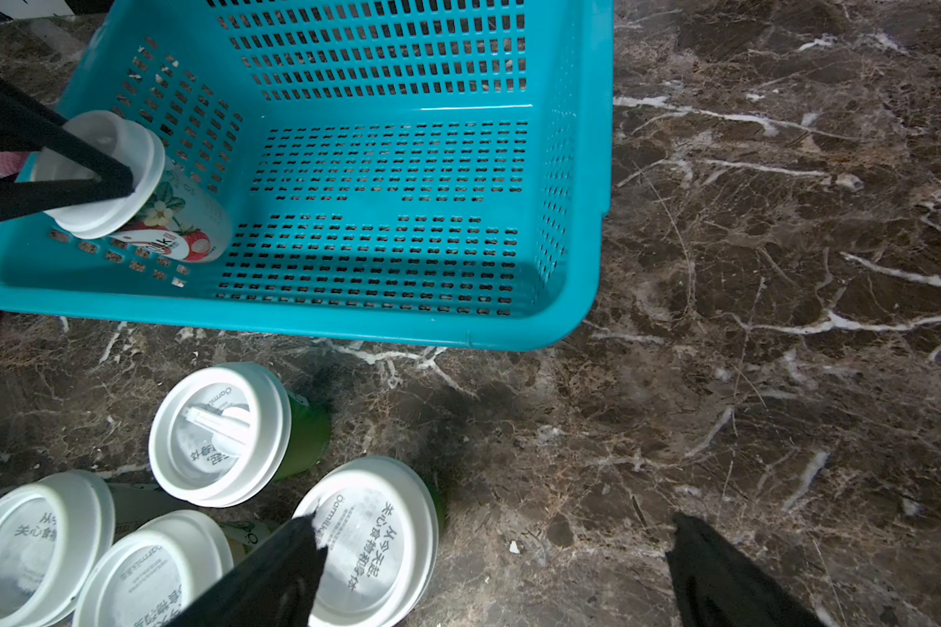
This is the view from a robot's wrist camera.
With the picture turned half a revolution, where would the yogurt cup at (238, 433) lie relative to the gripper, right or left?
right

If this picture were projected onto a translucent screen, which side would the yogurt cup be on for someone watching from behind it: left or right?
right

